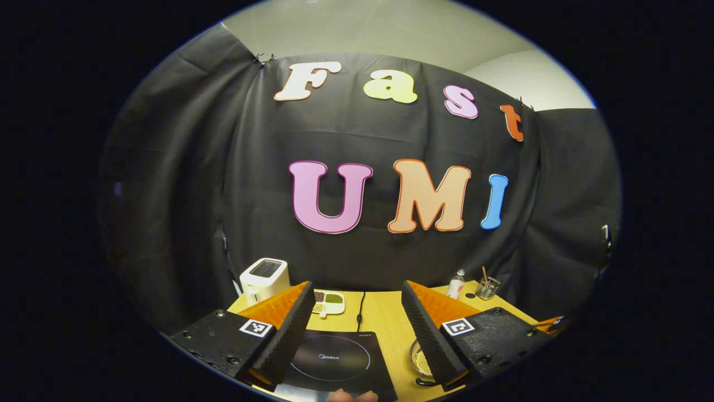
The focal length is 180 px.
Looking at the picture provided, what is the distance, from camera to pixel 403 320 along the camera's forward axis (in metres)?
0.48

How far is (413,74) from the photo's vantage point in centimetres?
58.2

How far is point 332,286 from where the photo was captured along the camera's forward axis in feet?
2.21

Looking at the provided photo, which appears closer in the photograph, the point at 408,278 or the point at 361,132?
the point at 361,132

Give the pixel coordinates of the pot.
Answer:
[419, 360]

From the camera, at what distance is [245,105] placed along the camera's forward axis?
0.57 meters

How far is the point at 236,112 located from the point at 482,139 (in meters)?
1.12

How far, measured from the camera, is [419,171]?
0.62 metres

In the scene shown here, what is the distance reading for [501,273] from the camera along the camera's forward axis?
0.73m

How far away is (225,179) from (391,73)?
89.4cm

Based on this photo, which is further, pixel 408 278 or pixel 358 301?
pixel 408 278

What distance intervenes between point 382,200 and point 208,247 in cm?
75.4

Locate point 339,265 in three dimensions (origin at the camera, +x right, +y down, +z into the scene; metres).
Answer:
(-0.071, 0.277, 0.665)

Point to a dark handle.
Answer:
(425, 383)

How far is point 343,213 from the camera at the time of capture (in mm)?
639

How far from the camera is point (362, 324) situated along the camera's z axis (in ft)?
1.51

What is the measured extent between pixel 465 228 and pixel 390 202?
37.1 centimetres

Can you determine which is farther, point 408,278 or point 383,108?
point 408,278

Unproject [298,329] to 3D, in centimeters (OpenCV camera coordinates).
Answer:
(-3.9, 9.4, 8.5)

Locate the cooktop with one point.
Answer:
(334, 360)
